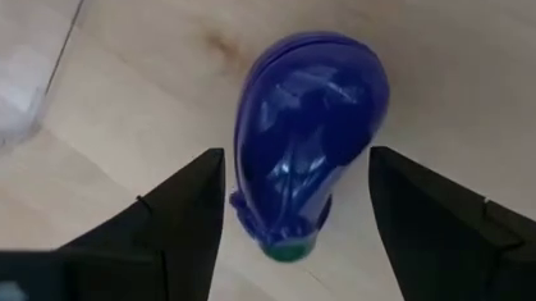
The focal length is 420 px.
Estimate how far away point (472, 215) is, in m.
0.07
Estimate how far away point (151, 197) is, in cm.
7.4
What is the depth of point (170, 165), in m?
0.15
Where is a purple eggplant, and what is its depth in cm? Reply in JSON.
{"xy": [308, 122], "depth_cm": 9.7}
